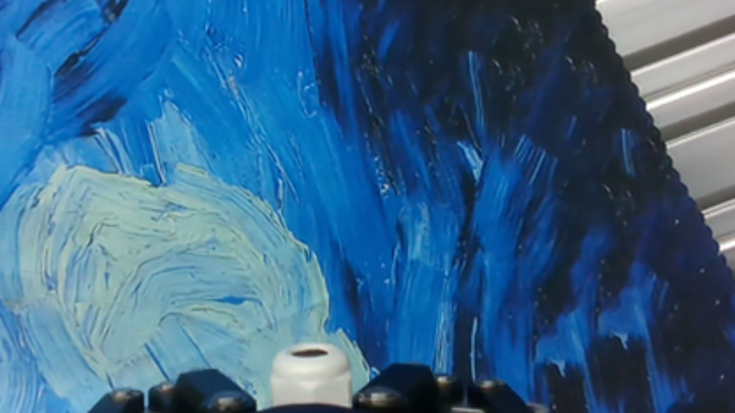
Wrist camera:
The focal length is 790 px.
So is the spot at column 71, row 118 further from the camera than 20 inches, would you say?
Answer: Nope.
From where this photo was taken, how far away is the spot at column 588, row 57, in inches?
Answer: That's 15.4 inches.
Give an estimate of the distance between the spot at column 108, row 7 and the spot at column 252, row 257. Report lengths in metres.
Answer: Straight line: 0.141 metres.
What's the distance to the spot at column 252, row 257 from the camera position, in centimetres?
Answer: The camera is 39.4 centimetres from the spot at column 252, row 257.
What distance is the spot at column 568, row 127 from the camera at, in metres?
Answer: About 0.395 metres from the camera.
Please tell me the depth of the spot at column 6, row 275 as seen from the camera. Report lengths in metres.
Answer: Roughly 0.388 metres from the viewpoint.
